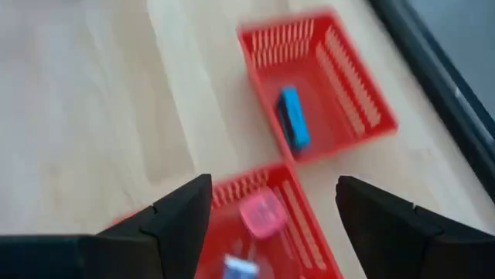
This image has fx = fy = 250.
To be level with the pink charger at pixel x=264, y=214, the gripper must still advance 75 millimeters.
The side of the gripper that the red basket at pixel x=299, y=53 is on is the right.
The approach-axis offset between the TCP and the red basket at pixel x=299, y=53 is 223 millimeters.
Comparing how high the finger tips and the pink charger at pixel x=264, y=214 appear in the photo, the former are higher.
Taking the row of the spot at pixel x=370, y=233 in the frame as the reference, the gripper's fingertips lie above it.
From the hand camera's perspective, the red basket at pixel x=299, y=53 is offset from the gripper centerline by 49 millimeters up.
